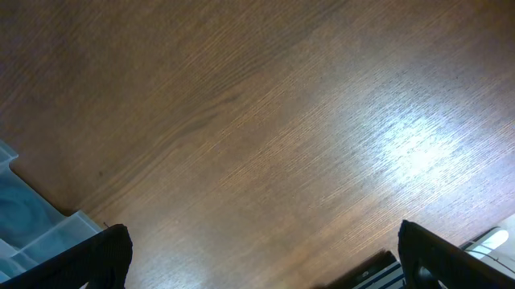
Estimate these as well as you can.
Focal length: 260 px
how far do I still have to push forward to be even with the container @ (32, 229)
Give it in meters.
about 0.19 meters
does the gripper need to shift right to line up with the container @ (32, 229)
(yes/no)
no
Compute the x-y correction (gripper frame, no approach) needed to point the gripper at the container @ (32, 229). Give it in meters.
left by 0.30 meters / down by 0.17 meters
